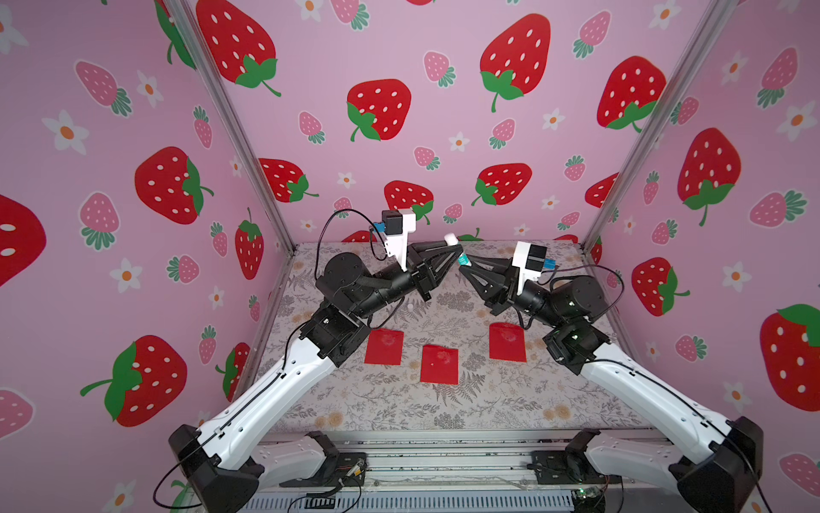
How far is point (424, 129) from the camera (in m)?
0.93
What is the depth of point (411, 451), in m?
0.79
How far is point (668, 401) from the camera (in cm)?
44.5
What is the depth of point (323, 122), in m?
0.91
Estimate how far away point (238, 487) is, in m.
0.41
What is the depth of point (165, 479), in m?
0.38
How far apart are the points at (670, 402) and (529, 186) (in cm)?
78.9
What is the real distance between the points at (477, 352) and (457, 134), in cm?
66.6
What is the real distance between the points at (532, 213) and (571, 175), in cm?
18.7
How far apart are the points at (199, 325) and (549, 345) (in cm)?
82.5
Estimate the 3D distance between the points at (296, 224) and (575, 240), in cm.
110.1
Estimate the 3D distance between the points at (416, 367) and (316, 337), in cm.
51.3
